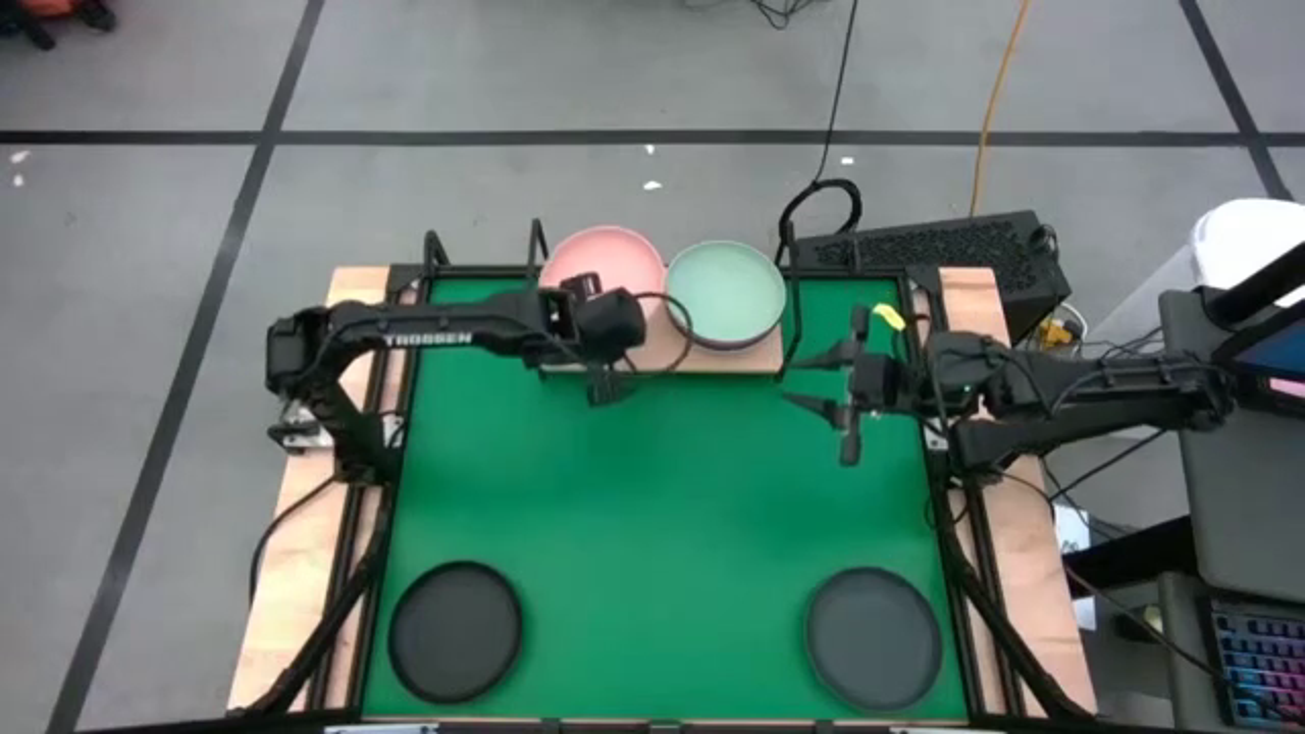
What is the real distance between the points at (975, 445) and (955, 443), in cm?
3.1
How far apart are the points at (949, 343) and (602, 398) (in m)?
0.442
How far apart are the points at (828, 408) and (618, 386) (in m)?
0.289
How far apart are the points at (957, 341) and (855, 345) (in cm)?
12.0
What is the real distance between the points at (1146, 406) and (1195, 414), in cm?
5.8
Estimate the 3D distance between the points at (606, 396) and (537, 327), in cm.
19.6
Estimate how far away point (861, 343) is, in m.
0.749
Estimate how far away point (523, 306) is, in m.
0.727
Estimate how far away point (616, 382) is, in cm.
88.1
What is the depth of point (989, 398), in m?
0.668
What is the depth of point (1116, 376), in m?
0.692
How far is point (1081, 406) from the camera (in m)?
0.830
